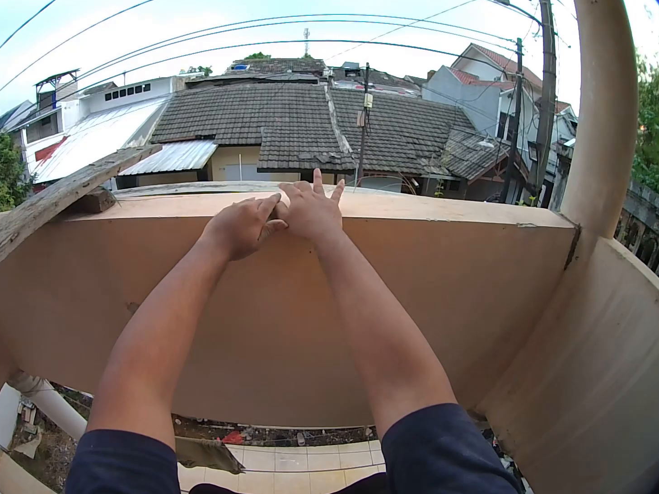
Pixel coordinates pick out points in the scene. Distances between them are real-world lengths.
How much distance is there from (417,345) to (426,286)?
375 mm

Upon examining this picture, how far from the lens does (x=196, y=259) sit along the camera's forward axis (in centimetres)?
34.2

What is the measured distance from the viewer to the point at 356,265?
1.167 feet

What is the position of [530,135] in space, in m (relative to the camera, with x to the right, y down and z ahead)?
(3.096, -1.640, 3.135)

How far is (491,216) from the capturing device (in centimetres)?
56.4

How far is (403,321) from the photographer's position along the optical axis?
0.951 ft

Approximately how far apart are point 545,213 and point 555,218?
0.140 ft

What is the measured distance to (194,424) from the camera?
305.1cm

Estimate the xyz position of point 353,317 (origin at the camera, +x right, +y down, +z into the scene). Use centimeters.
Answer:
(2.9, 8.2, 31.4)

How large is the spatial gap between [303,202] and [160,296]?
265mm

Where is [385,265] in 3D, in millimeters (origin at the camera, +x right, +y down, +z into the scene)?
(116, 39, 565)

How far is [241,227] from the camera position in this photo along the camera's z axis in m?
0.409

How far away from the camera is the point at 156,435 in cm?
16.5

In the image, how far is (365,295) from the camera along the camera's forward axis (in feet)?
1.055

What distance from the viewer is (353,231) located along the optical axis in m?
0.504
